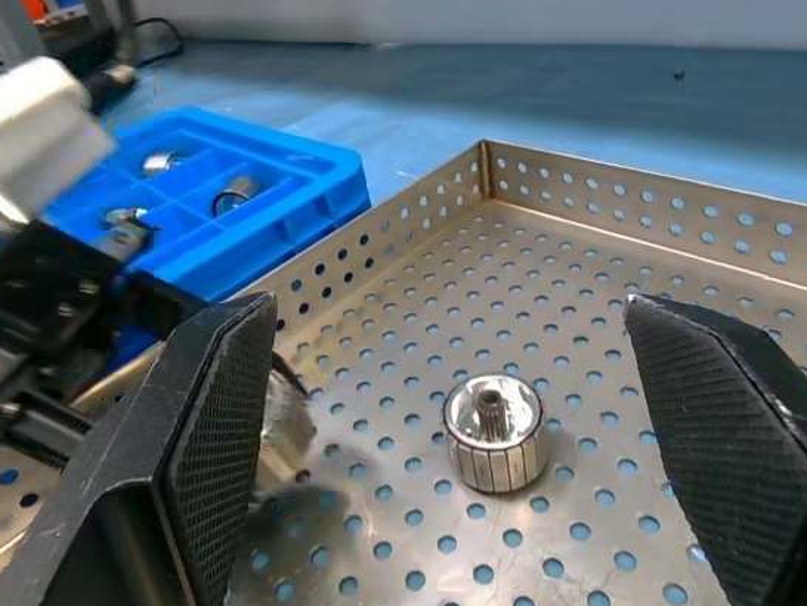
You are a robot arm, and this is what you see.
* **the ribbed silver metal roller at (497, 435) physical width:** 3.1 centimeters
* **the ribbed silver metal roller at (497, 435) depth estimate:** 18.2 centimeters
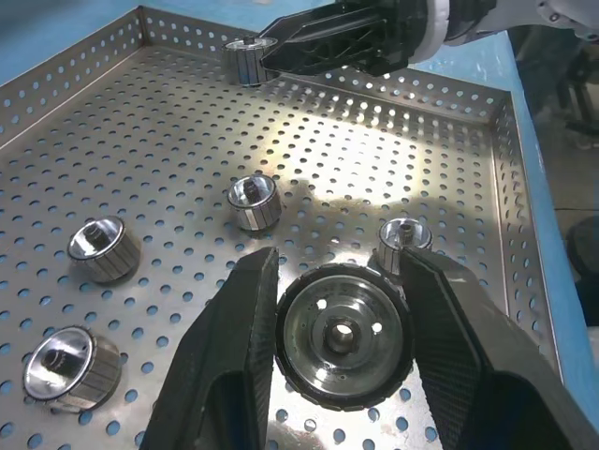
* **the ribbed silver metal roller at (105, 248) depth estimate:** 20.7 centimeters
